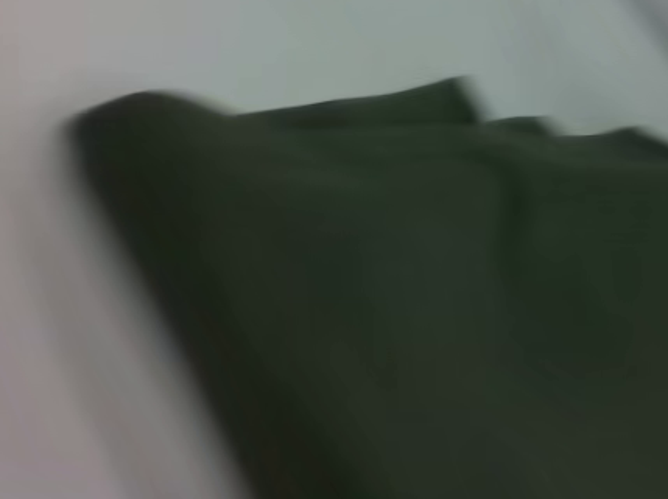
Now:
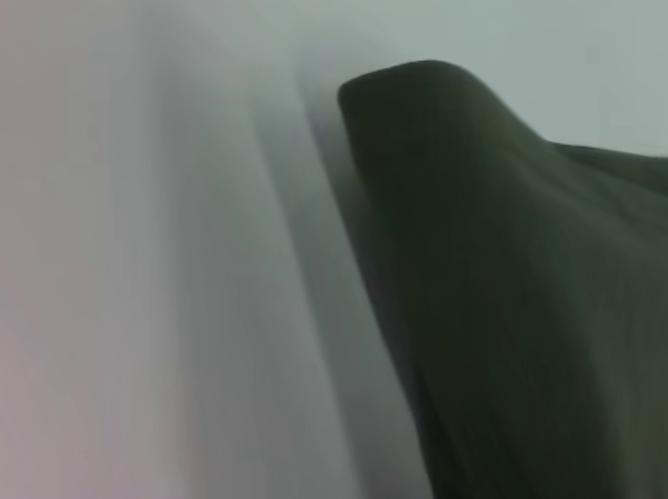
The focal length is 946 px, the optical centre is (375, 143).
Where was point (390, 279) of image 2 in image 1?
[192, 218]
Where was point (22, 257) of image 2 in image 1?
out of view
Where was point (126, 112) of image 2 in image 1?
out of view
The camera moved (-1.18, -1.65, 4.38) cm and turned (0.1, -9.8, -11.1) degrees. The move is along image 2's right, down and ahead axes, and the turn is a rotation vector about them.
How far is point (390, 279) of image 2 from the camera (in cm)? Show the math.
Match in image 1: (192, 218)
Lens distortion: small
Corrected for the turn = (192, 218) rotated by (-0.1, 9.8, 11.1) degrees = (344, 198)
Parallax in y = 198 − 279 = -81 px
Pixels from centre = 198 − 143 = 55 px
Depth = (focal length × move down − pixels from centre × move ahead) ÷ parallax = (946 × (-1.65) − 55 × 4.38) ÷ (-81) = (-1560.9 − 240.9) ÷ (-81) = -1801.8 ÷ (-81) = 22.2 cm
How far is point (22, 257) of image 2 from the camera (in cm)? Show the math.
Match in image 1: out of view, so can't triangulate
Estimated depth ≈ 16.3 cm
